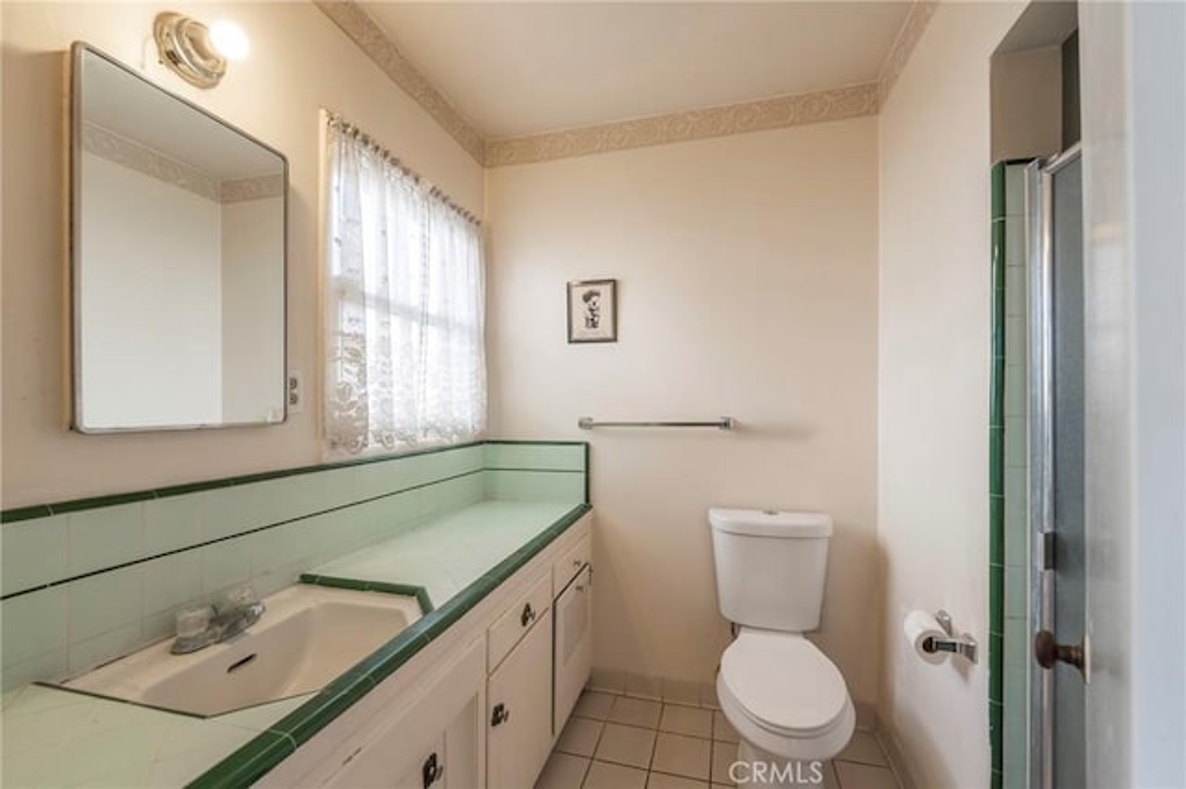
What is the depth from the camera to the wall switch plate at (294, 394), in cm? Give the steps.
Opposite edges: (295, 370), (296, 413)
Physical size across the line of sight: about 11.4 cm
Size in pixels = sqrt((296 - 295)^2 + (413 - 370)^2) = 43 px
Focal length: about 460 px
Distance = focal length * physical size / size in pixels = 460 * 11.4 / 43 = 122.0 cm
